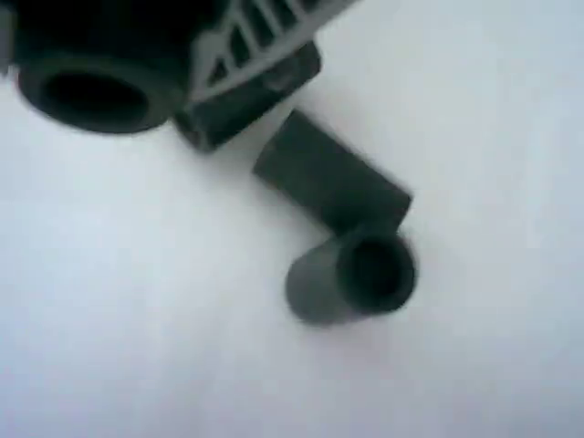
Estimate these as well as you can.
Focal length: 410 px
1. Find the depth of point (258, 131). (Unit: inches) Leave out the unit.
8.5
